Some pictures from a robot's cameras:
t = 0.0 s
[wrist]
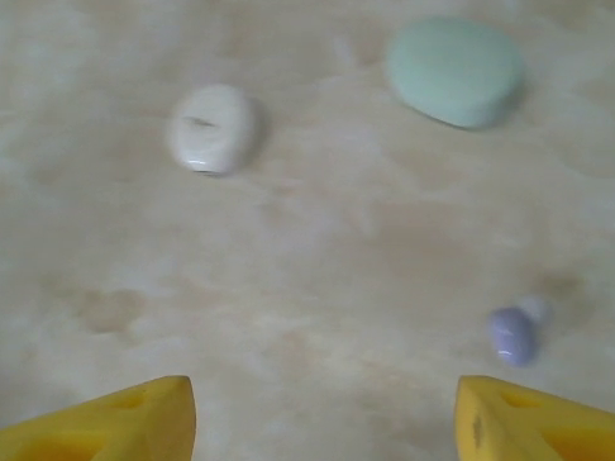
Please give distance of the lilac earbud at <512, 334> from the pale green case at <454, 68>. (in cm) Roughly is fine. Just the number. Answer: 11
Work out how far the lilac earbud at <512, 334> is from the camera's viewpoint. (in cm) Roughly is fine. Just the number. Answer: 18
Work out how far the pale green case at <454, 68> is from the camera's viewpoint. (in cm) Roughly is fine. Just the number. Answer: 21
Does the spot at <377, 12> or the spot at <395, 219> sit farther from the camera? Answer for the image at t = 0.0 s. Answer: spot at <377, 12>
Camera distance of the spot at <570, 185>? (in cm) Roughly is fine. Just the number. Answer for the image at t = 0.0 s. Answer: 20
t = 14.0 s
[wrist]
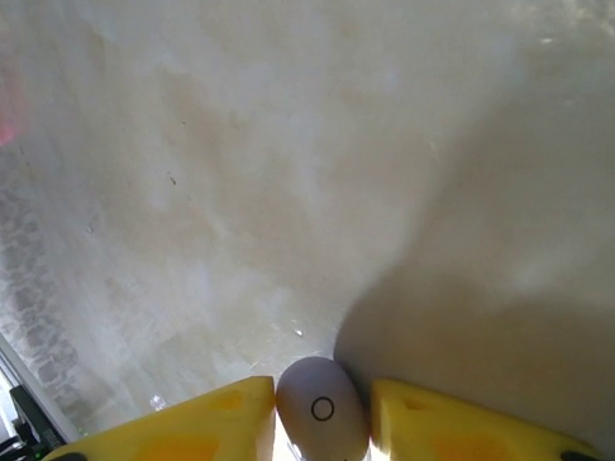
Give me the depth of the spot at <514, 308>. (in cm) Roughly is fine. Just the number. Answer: 7
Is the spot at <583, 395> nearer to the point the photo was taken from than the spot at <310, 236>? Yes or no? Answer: yes
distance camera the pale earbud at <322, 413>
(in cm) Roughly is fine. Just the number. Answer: 9
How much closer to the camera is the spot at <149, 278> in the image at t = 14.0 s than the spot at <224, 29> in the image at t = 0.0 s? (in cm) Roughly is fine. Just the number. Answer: 15
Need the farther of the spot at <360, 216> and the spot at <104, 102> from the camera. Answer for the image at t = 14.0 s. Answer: spot at <104, 102>
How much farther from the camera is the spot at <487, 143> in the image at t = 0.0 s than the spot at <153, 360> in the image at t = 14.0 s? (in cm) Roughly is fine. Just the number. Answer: 4
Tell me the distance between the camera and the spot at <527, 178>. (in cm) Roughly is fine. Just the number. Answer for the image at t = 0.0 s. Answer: 21
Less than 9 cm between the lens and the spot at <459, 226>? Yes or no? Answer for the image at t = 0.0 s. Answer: no
